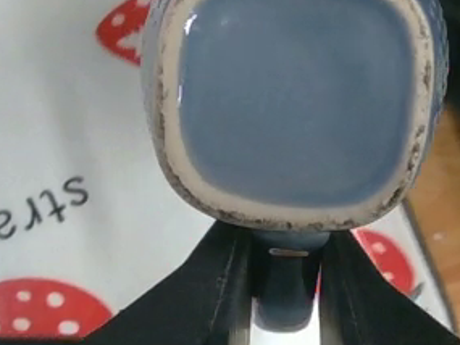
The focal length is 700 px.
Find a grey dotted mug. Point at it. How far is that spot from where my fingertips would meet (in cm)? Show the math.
Where the fingertips would meet: at (288, 231), depth ≈ 14.9 cm
Grey dotted mug: at (301, 81), depth ≈ 10.3 cm
Forward = object depth − fingertip depth = 10.3 − 14.9 = -4.6 cm
Right of the fingertips ≈ 0.2 cm
Down from the fingertips ≈ -2.8 cm
Distance = √(forward² + right² + down²) = √((-4.6)² + 0.2² + (-2.8)²) = 5.4 cm
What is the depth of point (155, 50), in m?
0.103
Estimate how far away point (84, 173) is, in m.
0.278
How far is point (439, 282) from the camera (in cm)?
32.3
